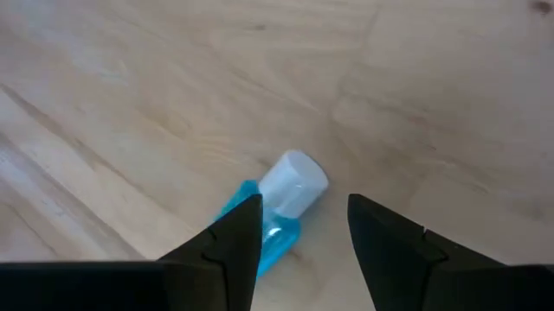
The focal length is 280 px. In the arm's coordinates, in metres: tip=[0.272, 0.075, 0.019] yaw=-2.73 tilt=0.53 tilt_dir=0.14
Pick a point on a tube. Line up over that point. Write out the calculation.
Tube: pixel (276, 212)
Spot straight below the gripper: (315, 195)
Error right in the picture: about -0.014 m
Error up in the picture: about -0.008 m
Picture right, in the arm's axes = (cos(yaw), sin(yaw)) = (cos(-2.73), sin(-2.73)) = (-0.916, -0.400)
Picture up, in the arm's axes = (-sin(yaw), cos(yaw)) = (0.400, -0.916)
Move = error right * picture right + error up * picture up = -0.014 * (-0.916, -0.400) + (-0.008) * (0.400, -0.916) = (0.010, 0.013) m
New position = tip + move = (0.272, 0.075) + (0.010, 0.013) = (0.282, 0.088) m
Distance to move = sqrt(0.010^2 + 0.013^2) = 0.016 m
Lined up before the move (within 0.02 m)? 0.016 < 0.02, so yes
